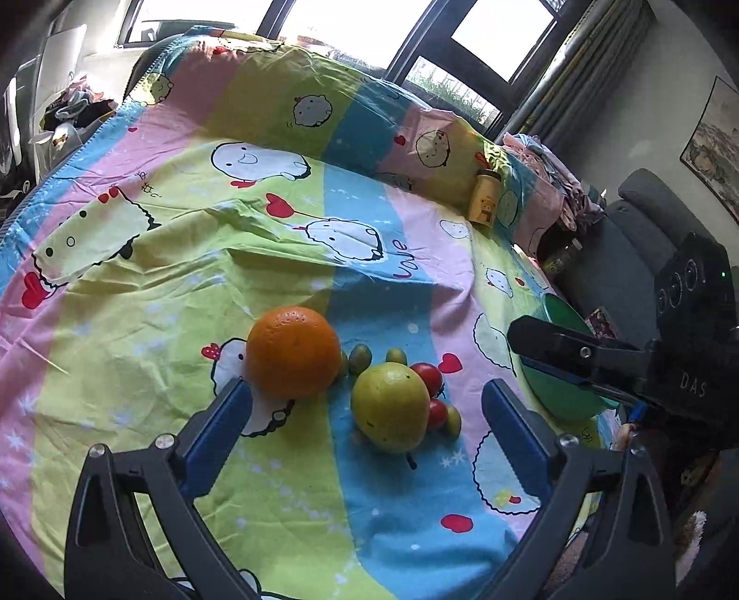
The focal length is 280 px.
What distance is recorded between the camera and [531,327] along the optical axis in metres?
0.111

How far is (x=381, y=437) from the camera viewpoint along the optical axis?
165mm

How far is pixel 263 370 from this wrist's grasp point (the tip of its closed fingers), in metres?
0.069

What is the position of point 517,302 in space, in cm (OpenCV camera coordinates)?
(26.2, 0.0, 45.8)

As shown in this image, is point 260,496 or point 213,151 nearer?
point 260,496

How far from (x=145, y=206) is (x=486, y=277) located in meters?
0.497

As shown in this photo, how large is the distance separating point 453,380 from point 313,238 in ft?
0.660

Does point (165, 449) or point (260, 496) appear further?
point (260, 496)

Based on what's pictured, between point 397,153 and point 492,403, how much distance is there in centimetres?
55.0

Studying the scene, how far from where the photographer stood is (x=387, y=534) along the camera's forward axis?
0.140m

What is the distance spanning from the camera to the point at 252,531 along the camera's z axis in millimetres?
109

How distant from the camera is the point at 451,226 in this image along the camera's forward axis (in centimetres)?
52.0

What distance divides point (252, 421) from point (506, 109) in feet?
5.380

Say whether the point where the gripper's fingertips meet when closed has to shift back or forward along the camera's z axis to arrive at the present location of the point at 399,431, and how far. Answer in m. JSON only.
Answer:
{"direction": "forward", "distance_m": 0.034}

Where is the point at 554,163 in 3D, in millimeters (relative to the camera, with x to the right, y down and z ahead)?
(641, -485, 747)

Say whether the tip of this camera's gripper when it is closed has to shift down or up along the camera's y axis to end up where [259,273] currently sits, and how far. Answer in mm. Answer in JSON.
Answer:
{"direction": "up", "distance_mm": 58}

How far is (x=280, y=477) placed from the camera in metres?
0.144

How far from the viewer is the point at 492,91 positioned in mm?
1019

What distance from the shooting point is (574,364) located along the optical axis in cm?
9.4

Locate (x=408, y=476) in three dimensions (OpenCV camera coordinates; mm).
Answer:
(27, 128, 178)

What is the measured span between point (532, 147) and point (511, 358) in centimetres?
73.7

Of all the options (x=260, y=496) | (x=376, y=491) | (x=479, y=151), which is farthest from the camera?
(x=479, y=151)

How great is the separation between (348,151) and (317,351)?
47.5cm

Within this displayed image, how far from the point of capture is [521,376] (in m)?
0.320

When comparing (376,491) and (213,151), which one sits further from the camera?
(213,151)

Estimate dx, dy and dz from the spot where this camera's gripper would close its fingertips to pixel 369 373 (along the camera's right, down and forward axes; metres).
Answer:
(-0.001, 0.013, 0.054)

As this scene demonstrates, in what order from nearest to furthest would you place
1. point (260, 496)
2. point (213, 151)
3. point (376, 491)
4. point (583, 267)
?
point (260, 496) < point (376, 491) < point (213, 151) < point (583, 267)
